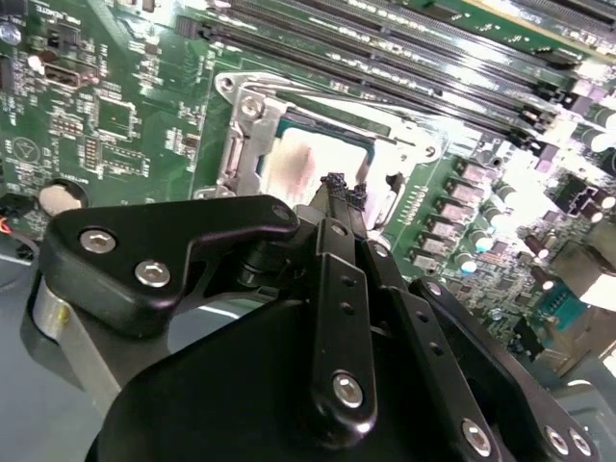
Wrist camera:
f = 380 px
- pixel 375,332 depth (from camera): 9.1 centimetres.
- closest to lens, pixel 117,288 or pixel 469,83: Pixel 117,288.
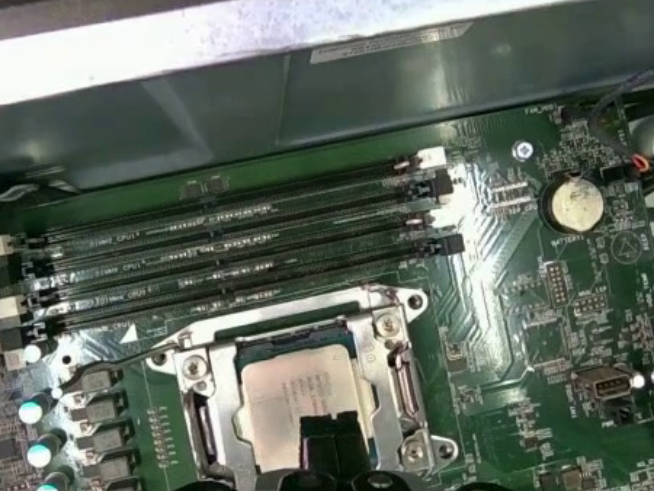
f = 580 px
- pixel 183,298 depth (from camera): 20.4 centimetres.
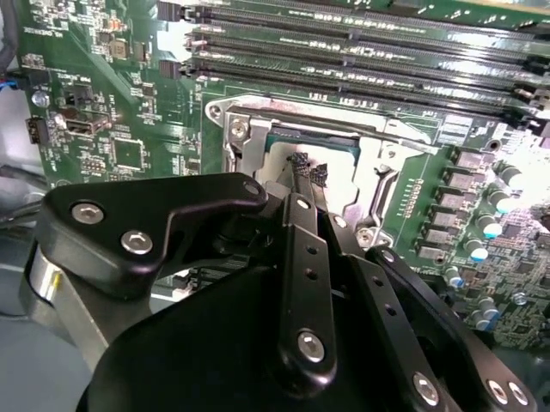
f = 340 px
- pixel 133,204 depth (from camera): 8.1 centimetres.
